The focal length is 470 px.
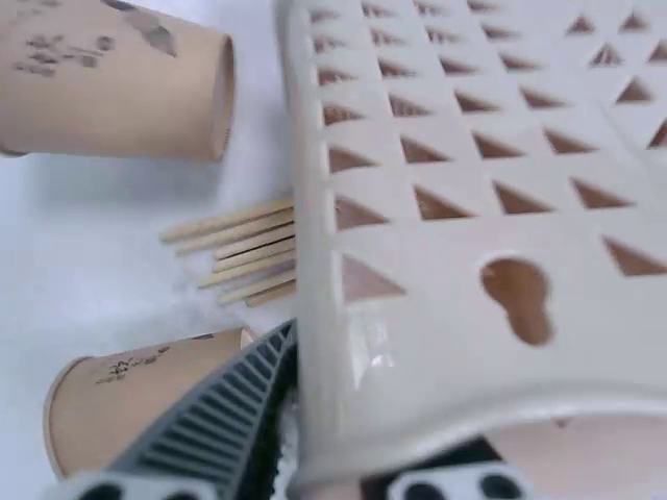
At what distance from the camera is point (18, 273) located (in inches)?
10.33

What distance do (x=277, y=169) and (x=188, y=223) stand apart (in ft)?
0.183

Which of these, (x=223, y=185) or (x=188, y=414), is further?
(x=223, y=185)

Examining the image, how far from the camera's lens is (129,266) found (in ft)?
0.839

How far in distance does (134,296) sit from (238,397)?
0.606ft

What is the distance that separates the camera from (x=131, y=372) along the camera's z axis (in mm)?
216

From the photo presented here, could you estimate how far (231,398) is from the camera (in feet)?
0.321

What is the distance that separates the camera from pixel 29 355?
0.899 ft

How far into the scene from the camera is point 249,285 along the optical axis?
0.825ft

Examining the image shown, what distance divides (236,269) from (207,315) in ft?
0.107

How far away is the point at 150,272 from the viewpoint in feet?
0.838

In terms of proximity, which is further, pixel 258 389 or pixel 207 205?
pixel 207 205

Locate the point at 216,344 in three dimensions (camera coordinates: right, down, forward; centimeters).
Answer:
(-5.5, 4.3, 22.0)

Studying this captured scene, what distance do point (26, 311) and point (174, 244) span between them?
0.099 m

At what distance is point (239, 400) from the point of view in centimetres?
9.7

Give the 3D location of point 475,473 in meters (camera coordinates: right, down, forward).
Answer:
(0.022, 0.035, 0.075)

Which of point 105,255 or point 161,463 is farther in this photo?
point 105,255

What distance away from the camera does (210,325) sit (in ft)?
0.856

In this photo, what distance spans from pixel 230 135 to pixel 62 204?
100mm

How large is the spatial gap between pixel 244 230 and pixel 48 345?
13.7 centimetres

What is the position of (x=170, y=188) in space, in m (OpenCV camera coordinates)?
(-0.084, -0.033, 0.243)
